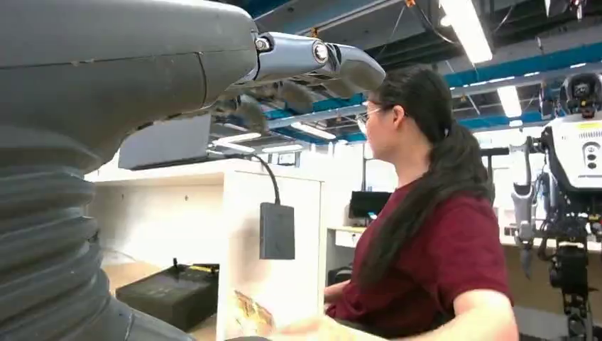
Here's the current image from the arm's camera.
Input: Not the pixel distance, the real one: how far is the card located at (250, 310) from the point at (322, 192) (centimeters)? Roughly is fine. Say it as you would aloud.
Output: twenty-one centimetres
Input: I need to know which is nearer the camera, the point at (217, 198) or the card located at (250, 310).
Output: the card located at (250, 310)
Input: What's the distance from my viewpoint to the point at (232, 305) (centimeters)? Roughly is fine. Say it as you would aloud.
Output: thirty-nine centimetres
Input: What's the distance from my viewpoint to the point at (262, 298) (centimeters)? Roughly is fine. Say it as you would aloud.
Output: forty-two centimetres
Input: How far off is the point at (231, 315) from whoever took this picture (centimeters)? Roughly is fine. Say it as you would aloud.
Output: thirty-nine centimetres
